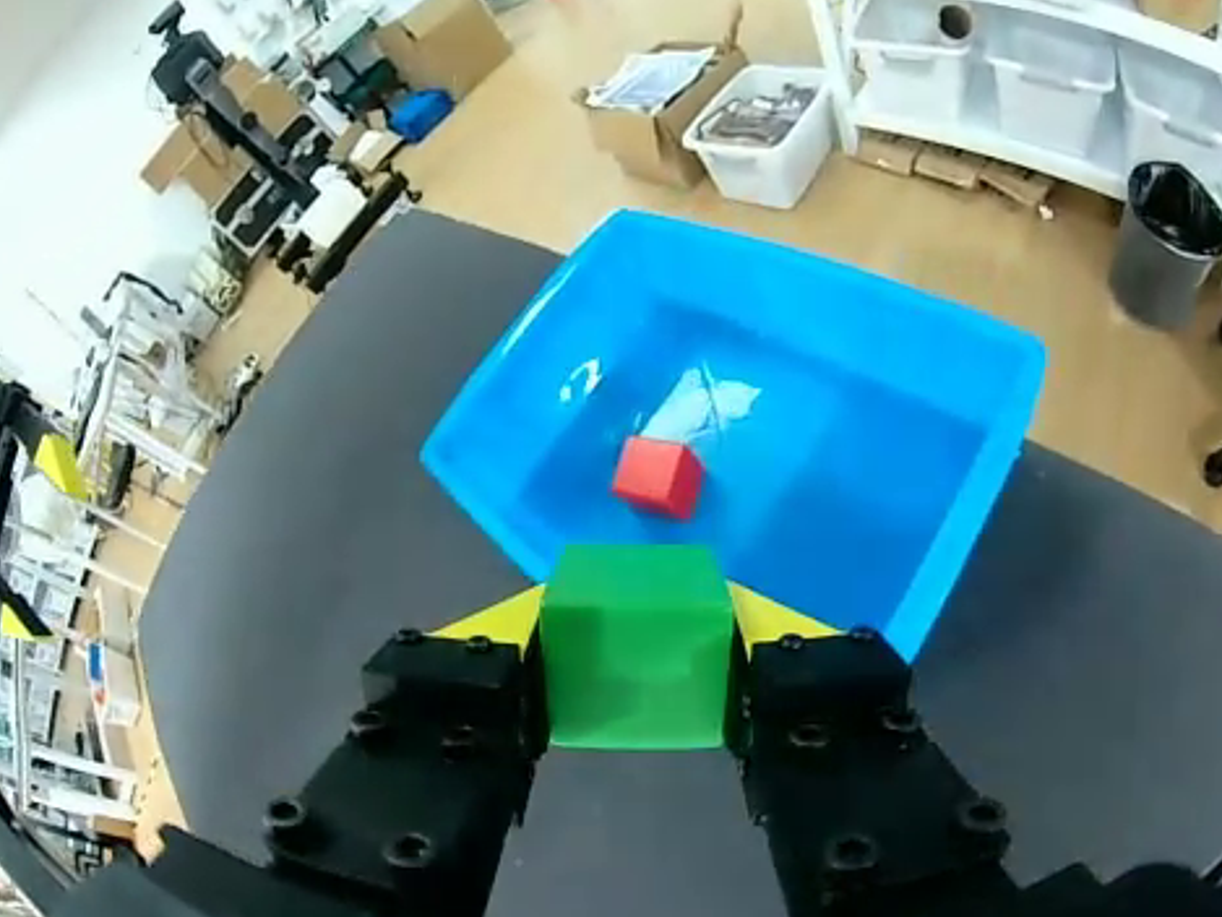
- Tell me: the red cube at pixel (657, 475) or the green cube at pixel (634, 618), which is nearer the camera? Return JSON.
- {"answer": "green cube"}
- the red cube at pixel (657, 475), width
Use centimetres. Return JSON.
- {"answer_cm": 3.8}
